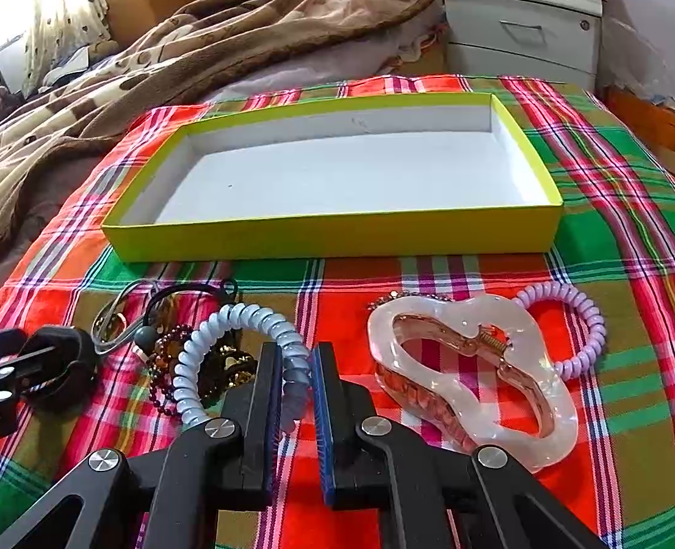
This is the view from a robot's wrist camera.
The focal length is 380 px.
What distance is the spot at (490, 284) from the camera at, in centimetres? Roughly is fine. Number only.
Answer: 18
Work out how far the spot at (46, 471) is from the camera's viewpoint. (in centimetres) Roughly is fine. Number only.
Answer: 13
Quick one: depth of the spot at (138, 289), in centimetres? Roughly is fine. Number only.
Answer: 21
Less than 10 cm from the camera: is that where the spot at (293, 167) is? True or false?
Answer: False
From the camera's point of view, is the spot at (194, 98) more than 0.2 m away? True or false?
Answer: True
